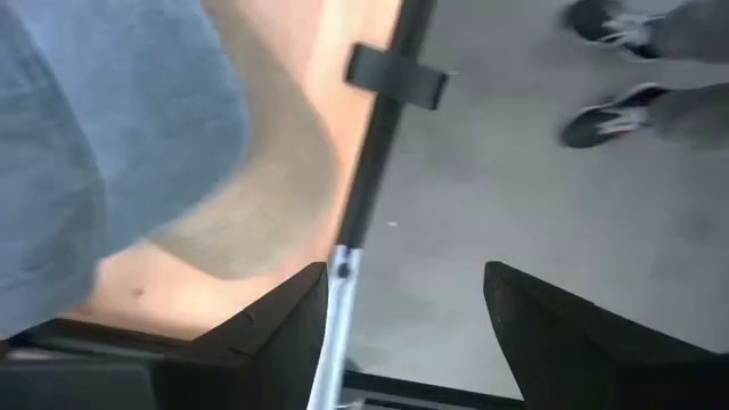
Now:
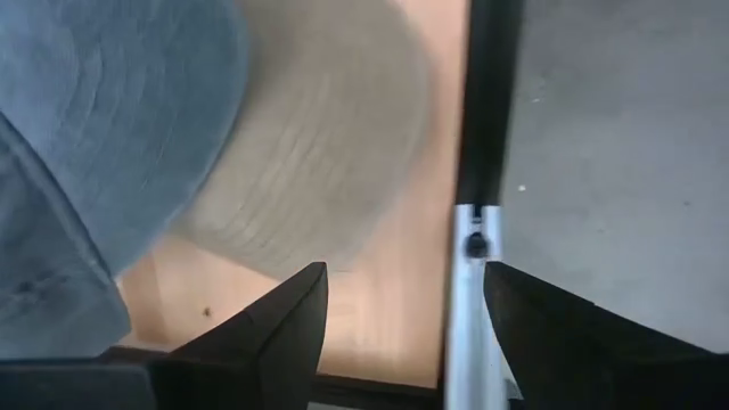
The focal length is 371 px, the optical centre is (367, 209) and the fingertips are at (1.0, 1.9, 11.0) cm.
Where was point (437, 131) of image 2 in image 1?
[334, 199]
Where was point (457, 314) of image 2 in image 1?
[326, 310]
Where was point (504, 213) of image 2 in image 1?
[365, 252]
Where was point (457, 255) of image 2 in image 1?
[331, 275]
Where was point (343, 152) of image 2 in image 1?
[282, 208]
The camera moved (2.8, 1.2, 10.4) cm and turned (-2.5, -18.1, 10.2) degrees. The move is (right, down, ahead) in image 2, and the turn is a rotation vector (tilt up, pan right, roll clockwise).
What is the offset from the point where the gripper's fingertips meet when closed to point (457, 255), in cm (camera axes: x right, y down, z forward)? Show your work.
Match in image 1: (331, 275)
Lens distortion: small
Corrected for the turn = (331, 275) rotated by (2.5, 18.1, -10.2) degrees = (460, 255)
Shift in x = 460 - 457 = 3 px, too small to triangulate
Depth ≈ 15.7 cm
Right of the camera = (x - centre x) · depth / focal length = (457 - 367) · 15.7 / 371 = 3.8 cm
Down from the camera = (y - centre y) · depth / focal length = (255 - 209) · 15.7 / 371 = 1.9 cm
From the fingertips = (right, down, depth) - fingertips = (3.8, 1.9, 15.7) - (1.0, 1.9, 11.0) = (2.8, 0.0, 4.7) cm
Is that point where the fingertips would close? no
